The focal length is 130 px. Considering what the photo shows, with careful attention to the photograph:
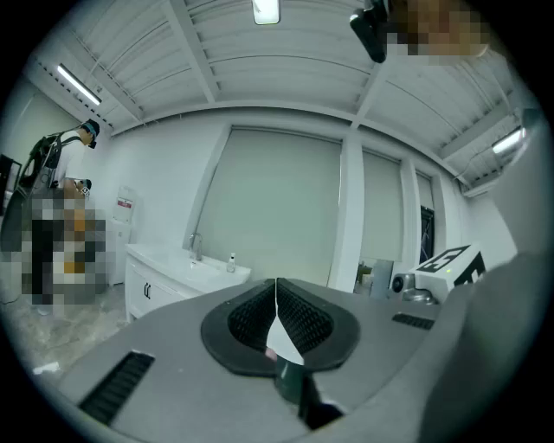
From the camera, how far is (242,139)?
162.0 centimetres

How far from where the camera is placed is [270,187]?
146.8 centimetres

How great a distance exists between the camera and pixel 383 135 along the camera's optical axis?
1.400m

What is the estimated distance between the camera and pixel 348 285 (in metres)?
1.099

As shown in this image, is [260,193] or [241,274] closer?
[241,274]

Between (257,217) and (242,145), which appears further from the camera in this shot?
(242,145)

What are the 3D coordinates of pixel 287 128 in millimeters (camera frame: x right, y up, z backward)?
(173, 1242, -1580)

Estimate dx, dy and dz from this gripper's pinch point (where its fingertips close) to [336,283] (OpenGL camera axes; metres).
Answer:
(0.579, -0.571, -1.003)

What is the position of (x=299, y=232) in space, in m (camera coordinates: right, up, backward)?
(0.252, -0.145, -1.364)

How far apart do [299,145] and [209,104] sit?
1.420m

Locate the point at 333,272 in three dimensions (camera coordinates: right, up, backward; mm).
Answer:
(597, -557, -1213)

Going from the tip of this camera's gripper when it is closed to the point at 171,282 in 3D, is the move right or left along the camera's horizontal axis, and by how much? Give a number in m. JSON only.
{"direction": "left", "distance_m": 0.701}

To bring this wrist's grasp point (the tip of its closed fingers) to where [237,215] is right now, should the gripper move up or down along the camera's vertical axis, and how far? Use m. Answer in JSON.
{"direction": "up", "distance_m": 0.085}

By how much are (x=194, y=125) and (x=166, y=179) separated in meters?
0.956

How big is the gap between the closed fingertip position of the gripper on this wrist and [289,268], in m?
1.280

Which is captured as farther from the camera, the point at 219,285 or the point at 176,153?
the point at 176,153

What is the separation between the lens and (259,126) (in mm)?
1622

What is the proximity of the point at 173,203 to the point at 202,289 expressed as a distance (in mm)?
1184

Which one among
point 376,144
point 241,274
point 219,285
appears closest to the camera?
point 219,285

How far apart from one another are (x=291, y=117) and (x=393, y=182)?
1692 millimetres

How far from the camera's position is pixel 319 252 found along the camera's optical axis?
4.327 feet

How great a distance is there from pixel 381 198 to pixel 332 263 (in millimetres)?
1078

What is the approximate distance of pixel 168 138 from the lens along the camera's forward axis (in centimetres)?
155.5

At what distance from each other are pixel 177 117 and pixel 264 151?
1.888 meters

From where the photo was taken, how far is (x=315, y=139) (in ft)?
5.226

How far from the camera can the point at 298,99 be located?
4.151 ft

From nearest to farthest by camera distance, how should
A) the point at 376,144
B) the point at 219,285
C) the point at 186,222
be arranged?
1. the point at 219,285
2. the point at 186,222
3. the point at 376,144
